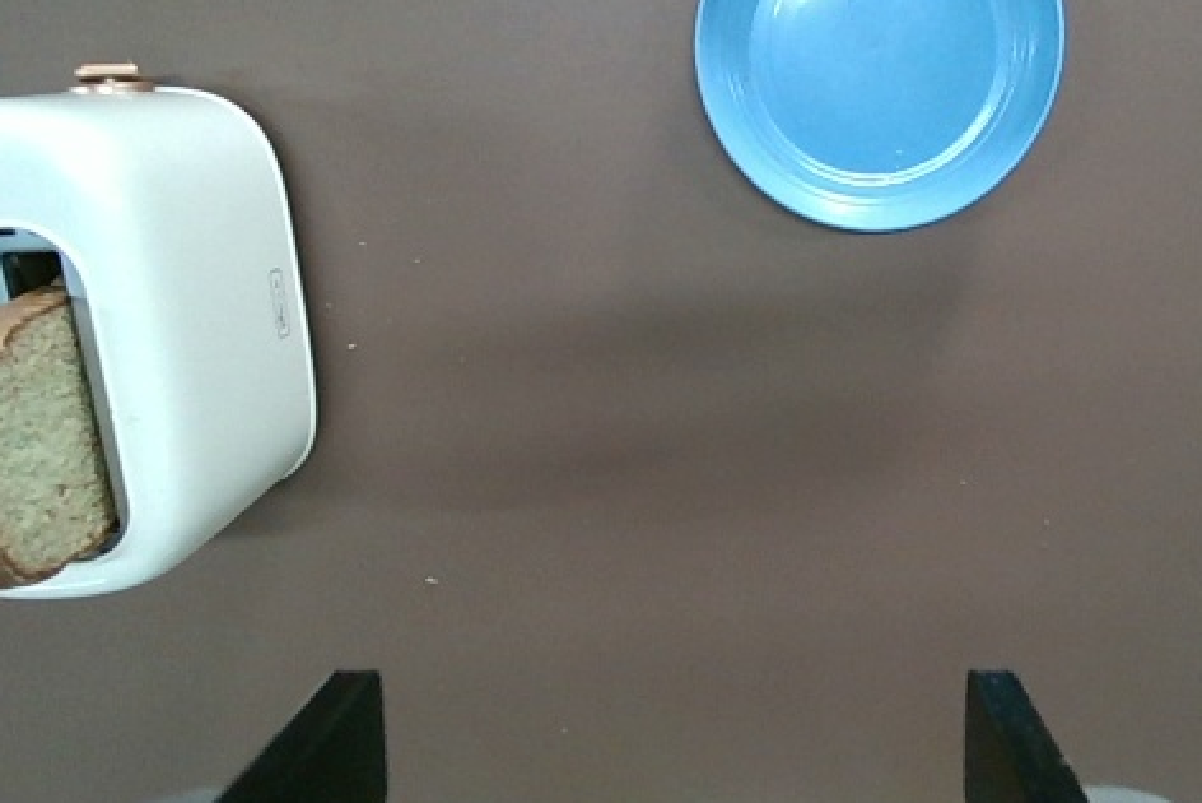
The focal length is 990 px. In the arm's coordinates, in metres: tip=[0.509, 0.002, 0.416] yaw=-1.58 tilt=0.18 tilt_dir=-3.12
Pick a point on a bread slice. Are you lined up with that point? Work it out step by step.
Bread slice: at (11, 460)
Going straight down, the gripper lands at: (719, 230)
Gap right in the image ≈ -0.273 m
Gap up in the image ≈ -0.046 m
Image right, in the arm's axes = (cos(yaw), sin(yaw)) = (cos(-1.58), sin(-1.58)) = (-0.009, -1.000)
Image up, in the arm's axes = (-sin(yaw), cos(yaw)) = (1.000, -0.009)
Move = gap right × image right + gap up × image up = -0.273 × (-0.009, -1.000) + (-0.046) × (1.000, -0.009) = (-0.044, 0.273) m
Goal = tip + move = (0.509, 0.002) + (-0.044, 0.273) = (0.465, 0.275) m
Distance to move = √((-0.044)² + 0.273²) = 0.277 m
Lined up (within 0.02 m)? 0.277 ≥ 0.02, so no
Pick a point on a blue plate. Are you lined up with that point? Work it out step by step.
Blue plate: at (877, 36)
Going straight down, the gripper lands at: (719, 230)
Gap right in the image ≈ 0.090 m
Gap up in the image ≈ 0.108 m
Image right, in the arm's axes = (cos(yaw), sin(yaw)) = (cos(-1.58), sin(-1.58)) = (-0.009, -1.000)
Image up, in the arm's axes = (-sin(yaw), cos(yaw)) = (1.000, -0.009)
Move = gap right × image right + gap up × image up = 0.090 × (-0.009, -1.000) + 0.108 × (1.000, -0.009) = (0.107, -0.091) m
Goal = tip + move = (0.509, 0.002) + (0.107, -0.091) = (0.616, -0.089) m
Distance to move = √(0.107² + (-0.091)²) = 0.140 m
Lined up (within 0.02 m)? 0.140 ≥ 0.02, so no
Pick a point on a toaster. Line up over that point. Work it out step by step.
Toaster: at (131, 189)
Going straight down, the gripper lands at: (719, 230)
Gap right in the image ≈ -0.249 m
Gap up in the image ≈ 0.050 m
Image right, in the arm's axes = (cos(yaw), sin(yaw)) = (cos(-1.58), sin(-1.58)) = (-0.009, -1.000)
Image up, in the arm's axes = (-sin(yaw), cos(yaw)) = (1.000, -0.009)
Move = gap right × image right + gap up × image up = -0.249 × (-0.009, -1.000) + 0.050 × (1.000, -0.009) = (0.052, 0.249) m
Goal = tip + move = (0.509, 0.002) + (0.052, 0.249) = (0.561, 0.251) m
Distance to move = √(0.052² + 0.249²) = 0.254 m
Lined up before the move (within 0.02 m)? 0.254 ≥ 0.02, so no
